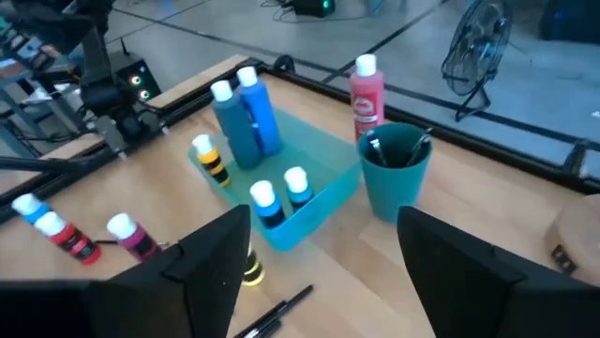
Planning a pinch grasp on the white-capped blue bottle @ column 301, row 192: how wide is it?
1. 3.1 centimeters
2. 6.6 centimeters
1

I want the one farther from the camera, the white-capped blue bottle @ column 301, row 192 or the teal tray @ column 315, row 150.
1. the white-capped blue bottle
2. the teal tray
2

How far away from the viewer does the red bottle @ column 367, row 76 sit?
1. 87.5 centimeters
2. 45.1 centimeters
2

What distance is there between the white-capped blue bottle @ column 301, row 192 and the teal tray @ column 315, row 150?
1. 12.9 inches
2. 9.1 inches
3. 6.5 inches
3

